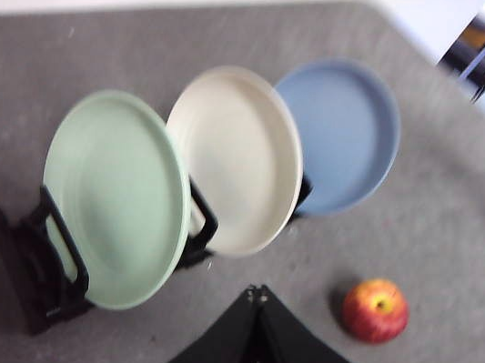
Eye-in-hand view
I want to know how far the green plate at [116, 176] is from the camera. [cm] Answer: 40.0 cm
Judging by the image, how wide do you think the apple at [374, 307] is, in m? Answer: 0.077 m
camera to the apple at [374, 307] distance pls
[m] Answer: 0.481 m
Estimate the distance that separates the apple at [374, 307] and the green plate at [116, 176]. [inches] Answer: 12.5 in
